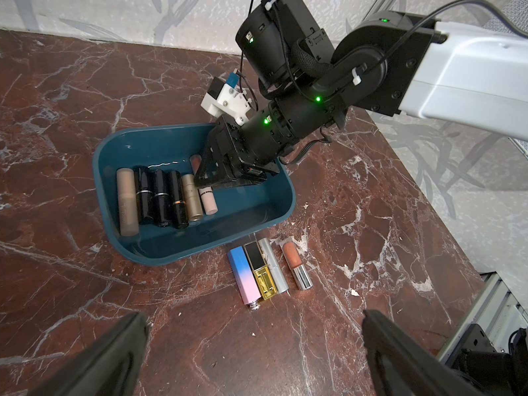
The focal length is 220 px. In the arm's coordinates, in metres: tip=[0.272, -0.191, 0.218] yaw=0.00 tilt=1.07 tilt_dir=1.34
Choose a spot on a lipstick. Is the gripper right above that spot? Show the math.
Lipstick: pixel (250, 294)
Spot straight below the gripper: (184, 335)
Offset right in the picture ~ 0.076 m
Offset up in the picture ~ 0.043 m
Picture right, in the arm's axes = (cos(yaw), sin(yaw)) = (cos(0.00), sin(0.00)) = (1.000, 0.000)
Picture up, in the arm's axes = (-sin(yaw), cos(yaw)) = (0.000, 1.000)
Move = offset right * picture right + offset up * picture up = 0.076 * (1.000, 0.000) + 0.043 * (0.000, 1.000) = (0.076, 0.043) m
Target = tip + move = (0.272, -0.191) + (0.076, 0.043) = (0.348, -0.148) m
Length of the move = sqrt(0.076**2 + 0.043**2) = 0.087 m
Lined up (within 0.02 m)? 0.087 >= 0.02, so no
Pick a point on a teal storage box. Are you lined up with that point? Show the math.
Teal storage box: pixel (252, 207)
Spot straight below the gripper: (184, 335)
Offset right in the picture ~ 0.084 m
Offset up in the picture ~ 0.176 m
Picture right, in the arm's axes = (cos(yaw), sin(yaw)) = (cos(0.00), sin(0.00)) = (1.000, 0.000)
Picture up, in the arm's axes = (-sin(yaw), cos(yaw)) = (0.000, 1.000)
Move = offset right * picture right + offset up * picture up = 0.084 * (1.000, 0.000) + 0.176 * (0.000, 1.000) = (0.084, 0.176) m
Target = tip + move = (0.272, -0.191) + (0.084, 0.176) = (0.356, -0.015) m
Length of the move = sqrt(0.084**2 + 0.176**2) = 0.195 m
Lined up (within 0.02 m)? 0.195 >= 0.02, so no
